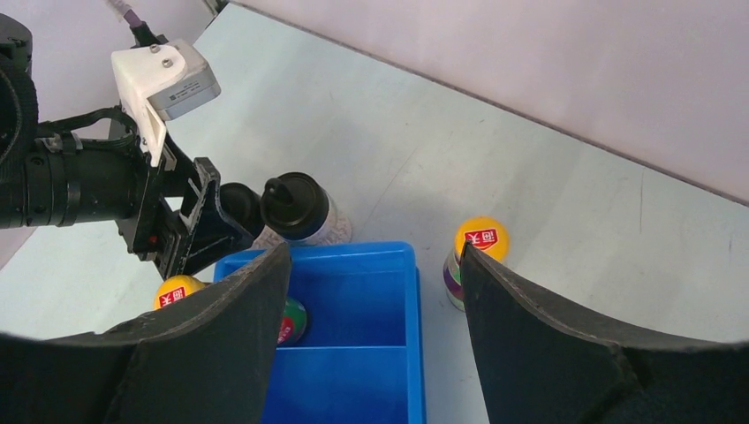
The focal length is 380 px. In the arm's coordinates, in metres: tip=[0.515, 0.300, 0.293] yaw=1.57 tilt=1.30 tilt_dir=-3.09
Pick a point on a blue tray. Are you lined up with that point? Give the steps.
Blue tray: at (347, 377)
Where the gripper would land if lowered straight down: (430, 328)
Gap right in the image ≈ -0.087 m
Gap up in the image ≈ -0.048 m
Image right, in the arm's axes = (cos(yaw), sin(yaw)) = (cos(1.57), sin(1.57)) = (0.001, 1.000)
Image up, in the arm's axes = (-sin(yaw), cos(yaw)) = (-1.000, 0.001)
Move = gap right × image right + gap up × image up = -0.087 × (0.001, 1.000) + (-0.048) × (-1.000, 0.001) = (0.048, -0.087) m
New position = tip + move = (0.515, 0.300) + (0.048, -0.087) = (0.563, 0.213) m
Length of the move = √(0.048² + (-0.087)²) = 0.099 m
Lined up (within 0.02 m)? 0.099 ≥ 0.02, so no
